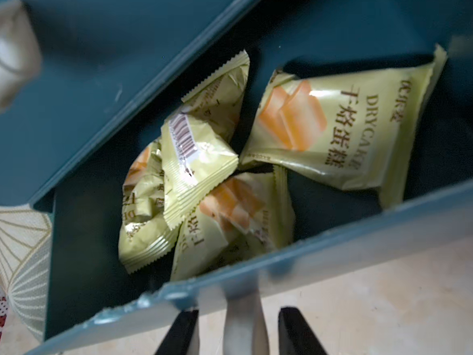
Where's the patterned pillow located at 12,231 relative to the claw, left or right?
left
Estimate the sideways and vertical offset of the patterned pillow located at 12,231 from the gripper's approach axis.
left by 7.7 in and down by 2.3 in
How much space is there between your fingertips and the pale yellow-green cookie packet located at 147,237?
2.8 in
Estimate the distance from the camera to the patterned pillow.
9.3 in
